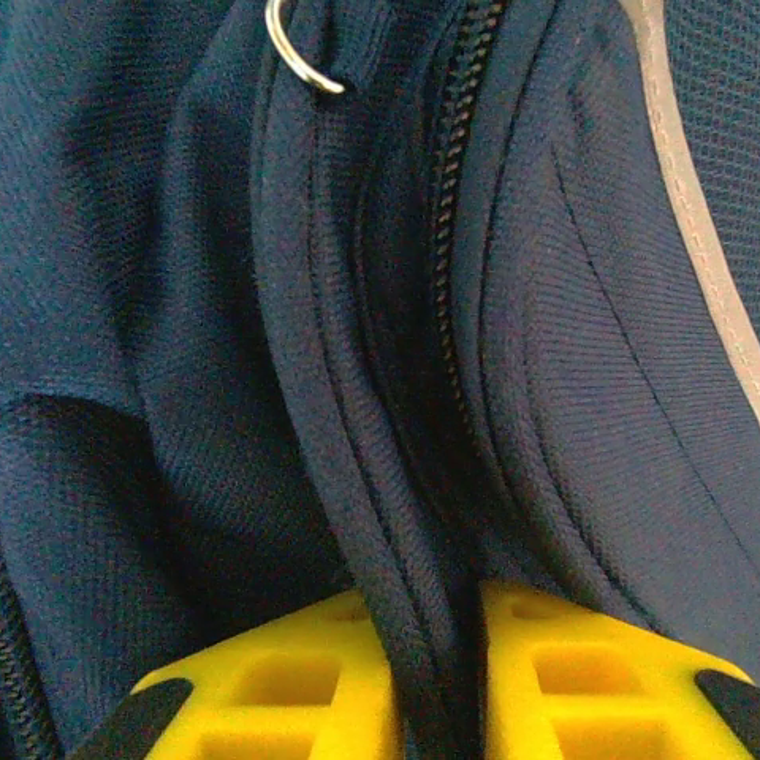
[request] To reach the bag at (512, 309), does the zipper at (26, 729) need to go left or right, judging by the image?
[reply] right
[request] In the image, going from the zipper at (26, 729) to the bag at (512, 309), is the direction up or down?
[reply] up
